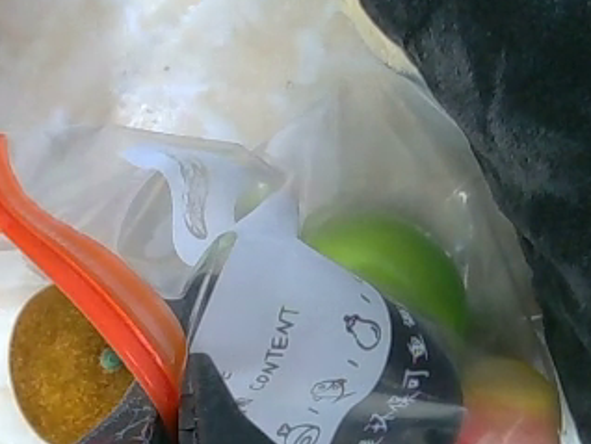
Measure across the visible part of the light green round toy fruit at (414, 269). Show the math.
Physical size ≈ 6.7 cm
Opposite edges: (332, 216), (465, 303)
Size in pixels = √((465 - 332)² + (303 - 216)²) = 159 px
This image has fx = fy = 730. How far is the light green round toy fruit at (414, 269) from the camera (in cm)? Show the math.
Distance from the camera = focal length · physical size / size in pixels = 730 · 6.7 / 159 = 30.8 cm
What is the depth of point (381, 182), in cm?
33.1
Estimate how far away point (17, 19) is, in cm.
38.9
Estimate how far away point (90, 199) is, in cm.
36.8
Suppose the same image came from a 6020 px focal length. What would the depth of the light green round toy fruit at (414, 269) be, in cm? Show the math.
Distance from the camera = focal length · physical size / size in pixels = 6020 · 6.7 / 159 = 253.7 cm
